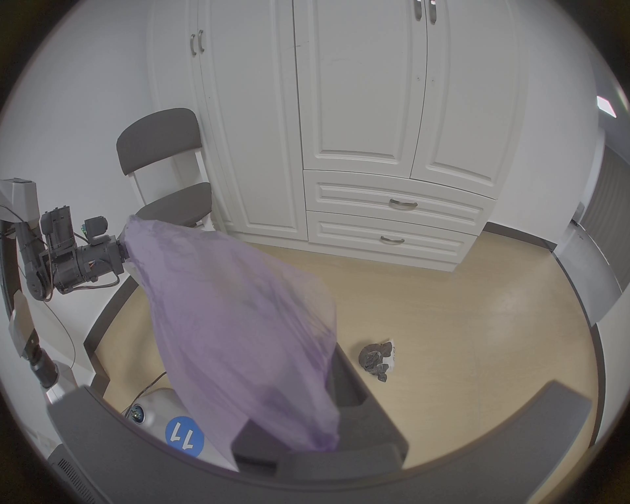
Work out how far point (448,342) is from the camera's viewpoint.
20.4 inches
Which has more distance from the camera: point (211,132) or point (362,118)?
point (211,132)
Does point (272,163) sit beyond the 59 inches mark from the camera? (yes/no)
no
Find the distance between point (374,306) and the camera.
26.3 inches
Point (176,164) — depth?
27.9 inches
